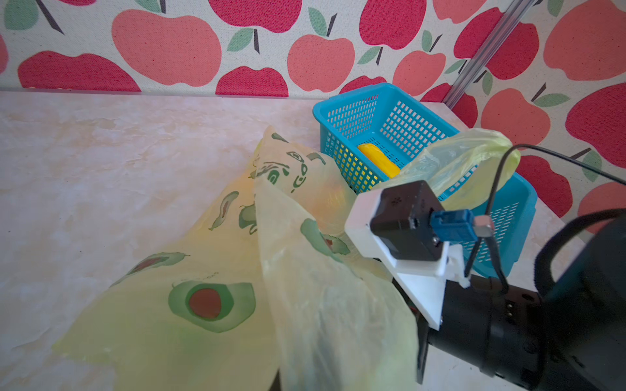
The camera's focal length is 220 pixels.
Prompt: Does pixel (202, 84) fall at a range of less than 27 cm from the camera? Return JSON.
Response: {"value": false}

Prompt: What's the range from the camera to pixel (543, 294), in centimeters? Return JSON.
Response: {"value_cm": 13.4}

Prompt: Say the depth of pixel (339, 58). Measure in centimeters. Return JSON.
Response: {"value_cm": 57.3}

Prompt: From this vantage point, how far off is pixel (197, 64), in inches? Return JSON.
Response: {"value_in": 18.8}

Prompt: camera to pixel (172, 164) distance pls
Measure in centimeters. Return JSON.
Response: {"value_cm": 36.8}

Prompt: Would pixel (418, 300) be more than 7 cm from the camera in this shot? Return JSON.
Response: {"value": true}

